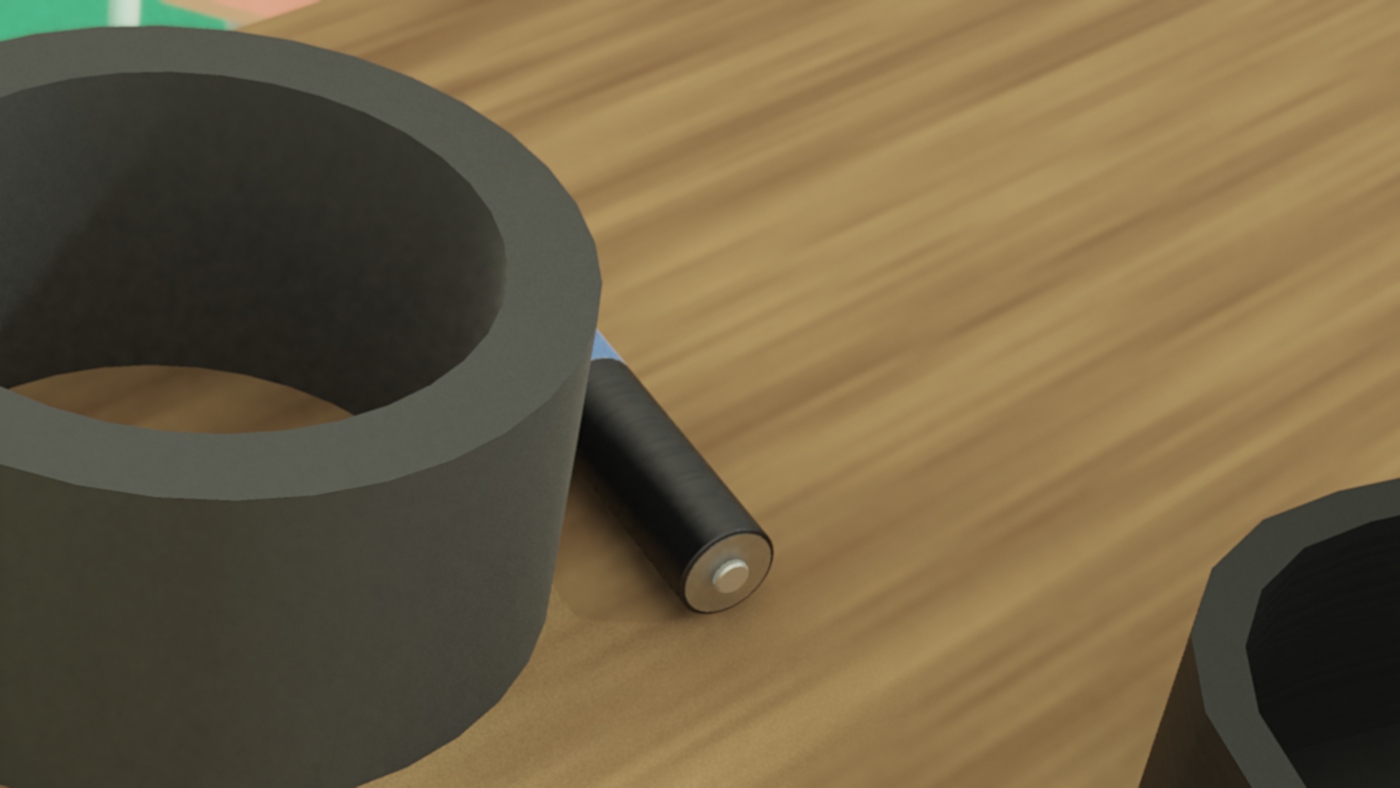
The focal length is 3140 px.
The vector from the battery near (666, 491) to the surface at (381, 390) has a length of 4.5 cm.
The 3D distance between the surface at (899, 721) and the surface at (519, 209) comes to 8.2 cm.
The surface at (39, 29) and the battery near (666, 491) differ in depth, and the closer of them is the battery near (666, 491).
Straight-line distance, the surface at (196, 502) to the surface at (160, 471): 0.6 cm.
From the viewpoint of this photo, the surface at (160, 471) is 34.4 cm away.
